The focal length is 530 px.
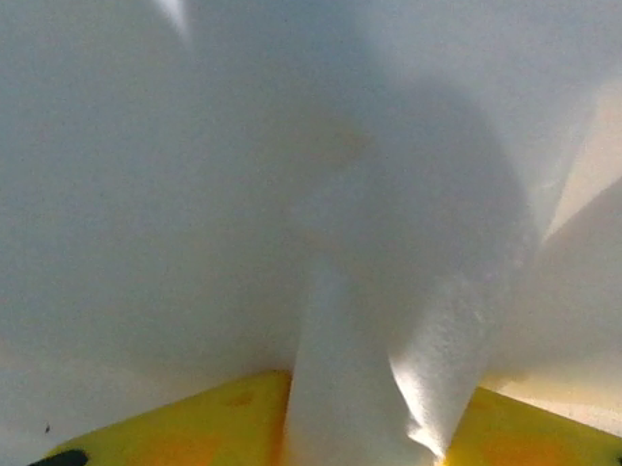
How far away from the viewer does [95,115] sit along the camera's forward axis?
7.3 centimetres

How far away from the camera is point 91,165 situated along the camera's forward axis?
76 mm

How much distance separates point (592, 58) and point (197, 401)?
0.074m

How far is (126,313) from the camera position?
0.084 metres

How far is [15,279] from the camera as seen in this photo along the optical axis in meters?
0.082

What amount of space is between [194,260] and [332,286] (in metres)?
0.022

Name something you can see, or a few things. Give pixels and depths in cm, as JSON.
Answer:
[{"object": "white napkin", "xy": [317, 86], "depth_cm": 7.0}]

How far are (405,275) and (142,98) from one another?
43 millimetres

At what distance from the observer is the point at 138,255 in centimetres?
8.1

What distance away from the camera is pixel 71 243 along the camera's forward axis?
0.262 ft

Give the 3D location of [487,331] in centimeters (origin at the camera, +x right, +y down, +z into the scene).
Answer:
(2.5, 1.4, 7.3)

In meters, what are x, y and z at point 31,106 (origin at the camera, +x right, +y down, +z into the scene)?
(-0.038, -0.017, 0.073)

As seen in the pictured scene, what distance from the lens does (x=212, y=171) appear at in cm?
7.6

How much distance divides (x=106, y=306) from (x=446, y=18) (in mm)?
66

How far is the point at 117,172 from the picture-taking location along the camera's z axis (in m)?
0.076
